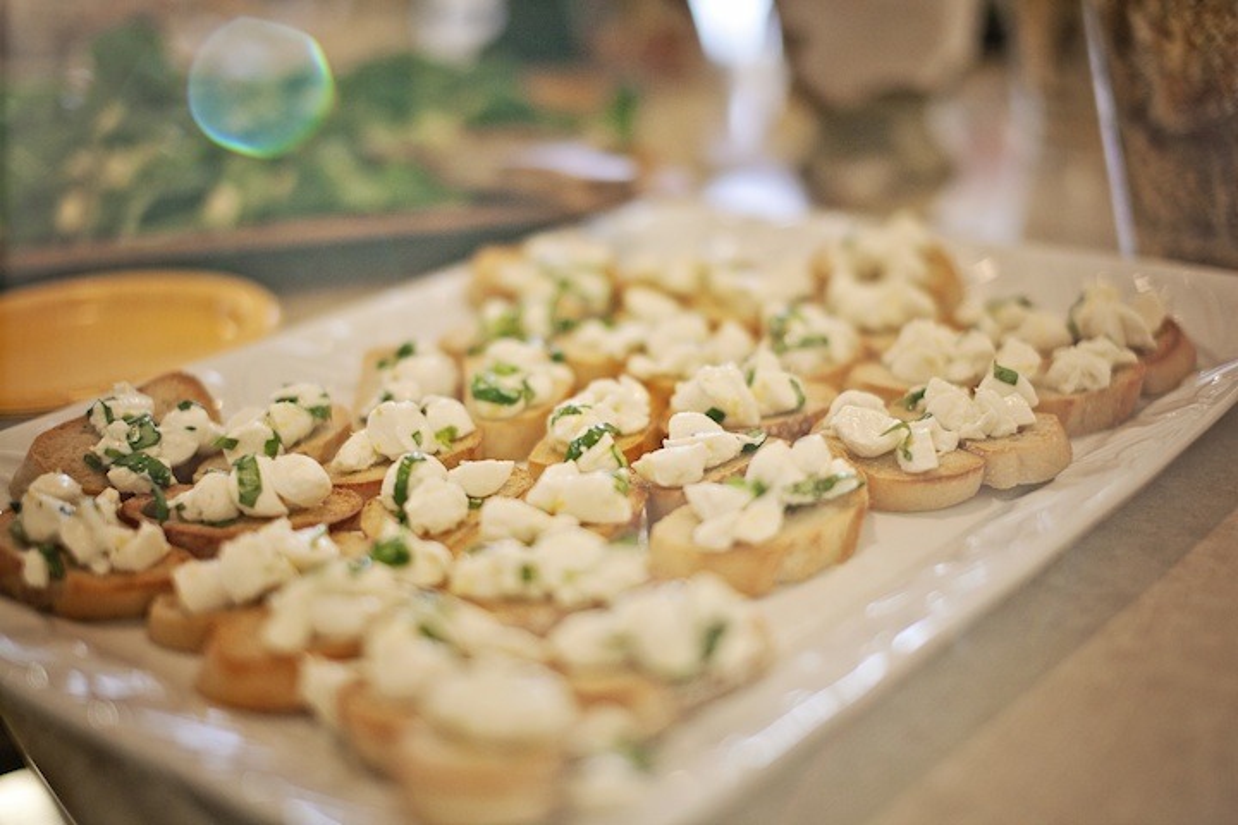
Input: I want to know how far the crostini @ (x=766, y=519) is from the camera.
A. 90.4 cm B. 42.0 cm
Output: B
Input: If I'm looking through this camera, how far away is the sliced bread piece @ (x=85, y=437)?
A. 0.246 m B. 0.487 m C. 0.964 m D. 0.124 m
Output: B
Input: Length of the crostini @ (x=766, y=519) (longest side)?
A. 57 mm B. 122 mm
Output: A
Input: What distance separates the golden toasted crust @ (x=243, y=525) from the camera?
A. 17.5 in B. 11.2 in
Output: A
